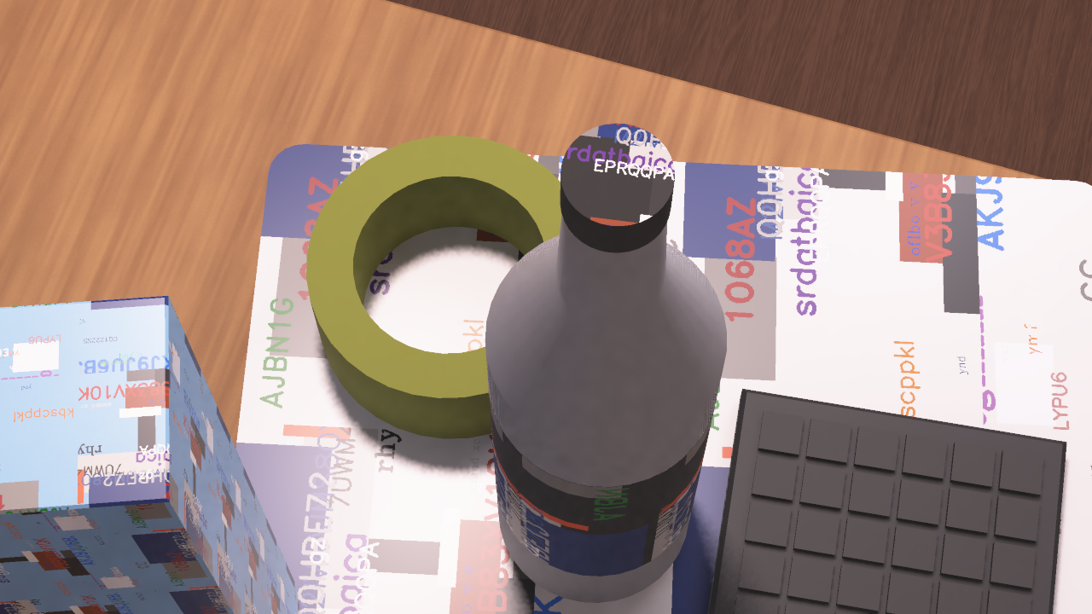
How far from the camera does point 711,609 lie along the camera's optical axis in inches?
30.92

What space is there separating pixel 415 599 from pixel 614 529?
4.95 inches

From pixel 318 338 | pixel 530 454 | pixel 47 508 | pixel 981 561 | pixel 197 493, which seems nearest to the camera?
pixel 47 508

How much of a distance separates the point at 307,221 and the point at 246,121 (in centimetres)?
5.6

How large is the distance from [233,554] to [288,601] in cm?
15.1

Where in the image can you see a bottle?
[603, 378]

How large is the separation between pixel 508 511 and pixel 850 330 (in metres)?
0.180

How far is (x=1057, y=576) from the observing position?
80.3 cm

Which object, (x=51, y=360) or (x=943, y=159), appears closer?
(x=51, y=360)

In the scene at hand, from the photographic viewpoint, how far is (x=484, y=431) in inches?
32.37

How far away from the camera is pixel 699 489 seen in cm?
81.7

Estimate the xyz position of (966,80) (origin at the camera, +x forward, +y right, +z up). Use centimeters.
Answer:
(195.7, 40.2, 21.7)

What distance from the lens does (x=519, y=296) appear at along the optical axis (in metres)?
0.620

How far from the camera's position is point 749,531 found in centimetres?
79.3

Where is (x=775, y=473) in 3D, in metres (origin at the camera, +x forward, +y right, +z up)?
(0.802, 0.090, -0.065)

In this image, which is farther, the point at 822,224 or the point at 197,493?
the point at 822,224

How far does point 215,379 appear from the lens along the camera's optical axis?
83.6 centimetres

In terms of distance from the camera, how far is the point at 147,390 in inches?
20.38
